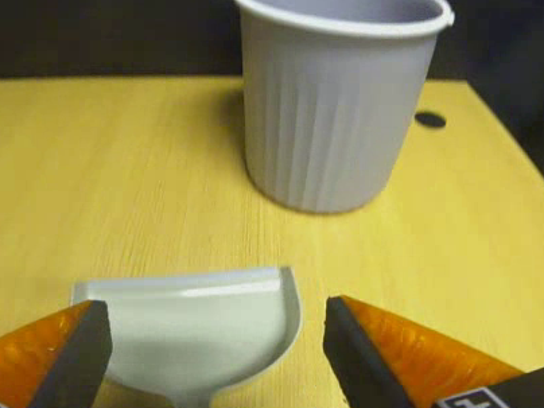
pixel (427,225) depth beyond pixel (185,358): 138 mm
